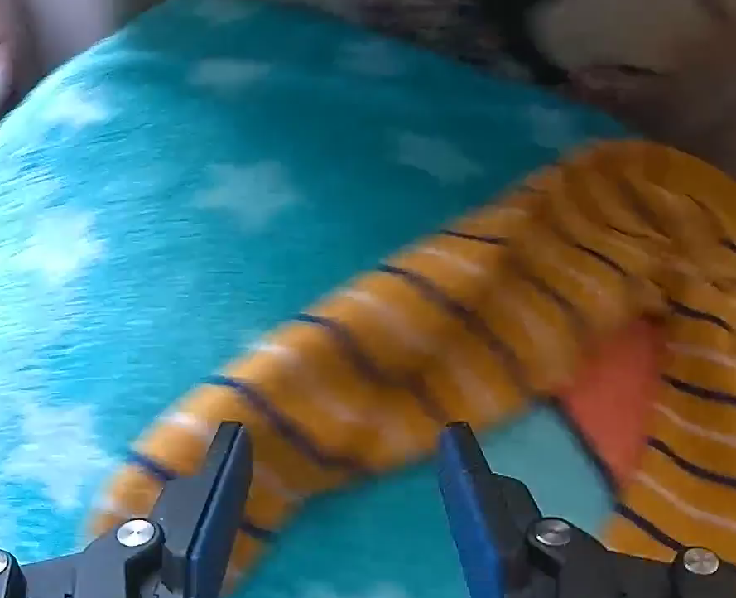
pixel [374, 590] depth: 18.1 cm
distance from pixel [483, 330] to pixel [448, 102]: 20.0 cm
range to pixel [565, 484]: 21.9 cm
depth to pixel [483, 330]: 22.8 cm
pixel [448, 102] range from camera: 35.1 cm
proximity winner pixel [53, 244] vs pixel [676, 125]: pixel [53, 244]
